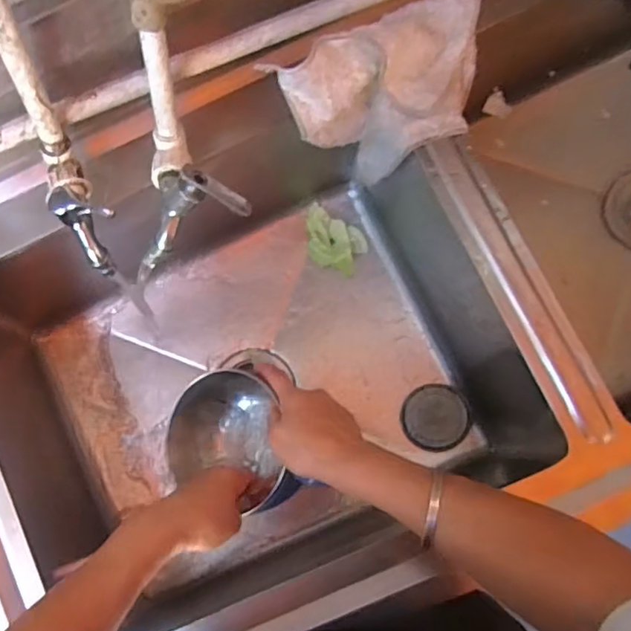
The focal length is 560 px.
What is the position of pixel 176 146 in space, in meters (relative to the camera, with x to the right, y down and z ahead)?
(-0.135, -0.158, 0.548)

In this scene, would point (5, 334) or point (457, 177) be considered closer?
point (457, 177)

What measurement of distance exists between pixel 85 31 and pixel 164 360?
1.323 feet

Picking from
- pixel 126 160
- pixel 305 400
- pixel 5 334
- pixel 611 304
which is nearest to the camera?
pixel 305 400

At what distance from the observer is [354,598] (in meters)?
0.505

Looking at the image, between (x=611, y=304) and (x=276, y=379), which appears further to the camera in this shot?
(x=611, y=304)

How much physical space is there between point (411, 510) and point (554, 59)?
1.889ft

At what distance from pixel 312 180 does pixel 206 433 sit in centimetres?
37.8

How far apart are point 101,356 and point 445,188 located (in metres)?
0.487

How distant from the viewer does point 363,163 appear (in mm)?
677

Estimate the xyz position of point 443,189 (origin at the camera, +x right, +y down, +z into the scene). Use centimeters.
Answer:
(11.9, -11.7, 58.5)

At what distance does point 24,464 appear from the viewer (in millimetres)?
547

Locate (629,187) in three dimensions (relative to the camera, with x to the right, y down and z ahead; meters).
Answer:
(0.387, -0.153, 0.790)

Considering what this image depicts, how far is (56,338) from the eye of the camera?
75.0 cm

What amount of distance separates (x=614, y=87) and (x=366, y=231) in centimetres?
39.7

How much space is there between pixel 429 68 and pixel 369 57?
8.4cm

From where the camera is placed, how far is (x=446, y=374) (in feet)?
2.472

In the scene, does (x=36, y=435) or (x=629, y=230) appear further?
(x=629, y=230)

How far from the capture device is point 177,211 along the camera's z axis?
517mm

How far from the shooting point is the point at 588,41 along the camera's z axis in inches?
28.68

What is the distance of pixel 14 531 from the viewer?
19.18 inches

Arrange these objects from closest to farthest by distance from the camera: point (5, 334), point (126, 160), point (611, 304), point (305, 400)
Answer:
point (305, 400), point (126, 160), point (5, 334), point (611, 304)

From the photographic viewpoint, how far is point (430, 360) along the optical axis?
0.761 m
